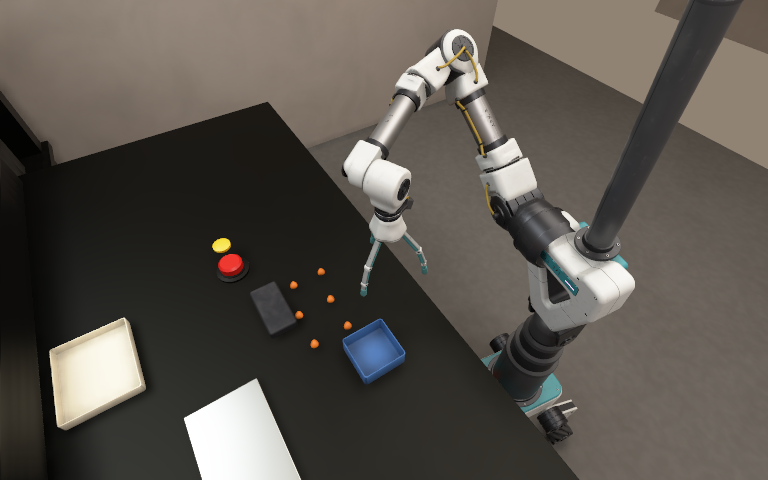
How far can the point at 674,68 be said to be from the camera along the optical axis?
1.689 feet

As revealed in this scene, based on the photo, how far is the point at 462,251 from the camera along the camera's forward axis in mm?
2329

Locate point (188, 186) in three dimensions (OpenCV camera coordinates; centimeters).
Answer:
(-71.4, -19.5, 146.1)

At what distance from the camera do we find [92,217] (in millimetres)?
1357

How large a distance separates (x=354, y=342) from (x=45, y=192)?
1272 millimetres

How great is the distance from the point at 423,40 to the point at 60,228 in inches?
97.77

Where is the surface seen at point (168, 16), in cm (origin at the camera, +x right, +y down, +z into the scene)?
(-105.2, -109.1, 195.2)

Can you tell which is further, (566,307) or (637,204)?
(637,204)

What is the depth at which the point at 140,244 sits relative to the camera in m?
1.283

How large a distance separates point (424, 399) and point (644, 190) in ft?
8.135

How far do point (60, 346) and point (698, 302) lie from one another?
272.8 centimetres

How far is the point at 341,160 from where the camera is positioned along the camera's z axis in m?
2.855

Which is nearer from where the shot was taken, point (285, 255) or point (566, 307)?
point (566, 307)

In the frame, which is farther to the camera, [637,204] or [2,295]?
[637,204]

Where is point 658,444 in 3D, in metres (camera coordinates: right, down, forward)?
(1.148, 0.855, 1.672)

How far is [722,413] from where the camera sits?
1756 millimetres

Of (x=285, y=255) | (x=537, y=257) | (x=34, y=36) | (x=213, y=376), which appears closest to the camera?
(x=537, y=257)

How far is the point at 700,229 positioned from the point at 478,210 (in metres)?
1.353

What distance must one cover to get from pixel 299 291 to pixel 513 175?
672mm

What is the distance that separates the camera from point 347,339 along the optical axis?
1036 millimetres

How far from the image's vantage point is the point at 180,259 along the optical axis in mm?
1246

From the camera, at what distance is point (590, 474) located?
62.93 inches

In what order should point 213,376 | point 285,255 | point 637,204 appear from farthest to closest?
point 637,204 > point 285,255 > point 213,376
